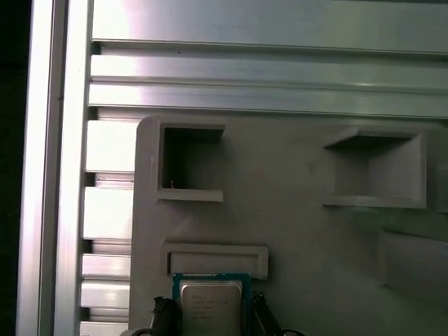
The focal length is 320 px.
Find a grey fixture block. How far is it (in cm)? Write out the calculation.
Location: (380, 161)
Edge pixels: (333, 166), (425, 168)
Span in pixels = √((425 - 333)² + (168 - 166)²) = 92 px
Actual span ≈ 4.7 cm
Depth = focal length · actual span / span in pixels = 320 · 4.7 / 92 = 16.3 cm
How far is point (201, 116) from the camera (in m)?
0.197
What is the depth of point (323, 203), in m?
0.184
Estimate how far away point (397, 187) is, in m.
0.159
